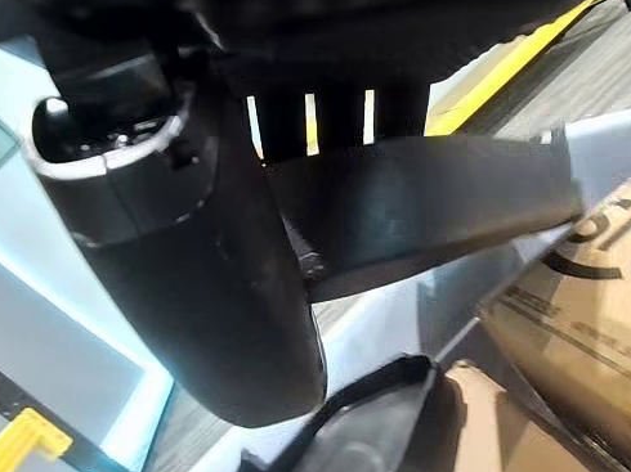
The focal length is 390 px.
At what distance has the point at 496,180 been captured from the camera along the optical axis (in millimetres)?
103

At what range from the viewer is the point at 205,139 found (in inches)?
2.12

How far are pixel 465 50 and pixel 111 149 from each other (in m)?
0.06

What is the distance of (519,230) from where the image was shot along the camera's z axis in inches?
4.11

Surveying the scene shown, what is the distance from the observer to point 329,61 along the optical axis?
0.06 meters

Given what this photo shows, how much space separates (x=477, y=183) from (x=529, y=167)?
0.03 metres

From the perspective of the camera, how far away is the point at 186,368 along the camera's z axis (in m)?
0.07

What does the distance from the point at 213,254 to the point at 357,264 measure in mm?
33

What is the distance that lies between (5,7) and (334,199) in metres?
0.06

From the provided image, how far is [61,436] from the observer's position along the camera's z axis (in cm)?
66.0

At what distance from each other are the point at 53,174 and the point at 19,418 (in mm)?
789

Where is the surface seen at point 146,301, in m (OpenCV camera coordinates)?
(-0.027, 0.010, 0.062)

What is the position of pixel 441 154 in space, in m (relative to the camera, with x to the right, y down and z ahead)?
(0.031, -0.021, 0.098)

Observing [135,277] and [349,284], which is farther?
[349,284]

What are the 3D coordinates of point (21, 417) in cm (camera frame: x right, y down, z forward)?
(-48.4, 29.8, 62.7)

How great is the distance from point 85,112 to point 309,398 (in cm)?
7.1

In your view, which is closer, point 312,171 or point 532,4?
point 532,4

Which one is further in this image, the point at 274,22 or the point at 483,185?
the point at 483,185

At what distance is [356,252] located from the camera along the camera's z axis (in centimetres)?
8.2

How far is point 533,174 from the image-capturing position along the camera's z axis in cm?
11.2

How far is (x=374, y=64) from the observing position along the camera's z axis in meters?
0.07
